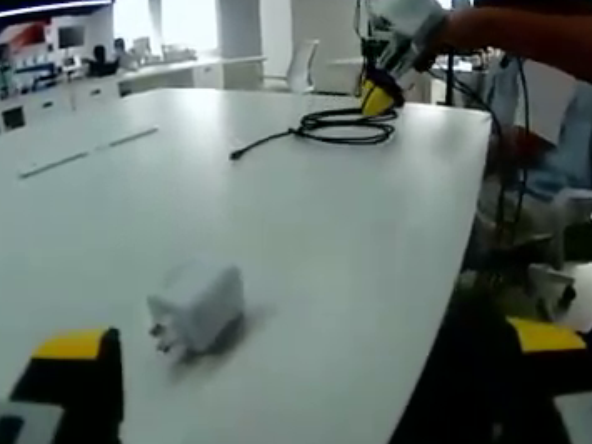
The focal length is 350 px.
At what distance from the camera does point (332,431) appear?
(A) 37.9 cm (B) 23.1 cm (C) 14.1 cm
C
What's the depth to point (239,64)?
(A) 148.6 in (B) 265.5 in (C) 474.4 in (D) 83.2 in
A
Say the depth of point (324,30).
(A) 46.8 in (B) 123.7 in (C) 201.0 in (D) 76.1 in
C
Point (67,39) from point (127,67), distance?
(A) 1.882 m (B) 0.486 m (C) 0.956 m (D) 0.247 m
A
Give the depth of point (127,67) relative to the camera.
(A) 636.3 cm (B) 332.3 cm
B
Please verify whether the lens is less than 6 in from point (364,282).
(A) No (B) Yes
A
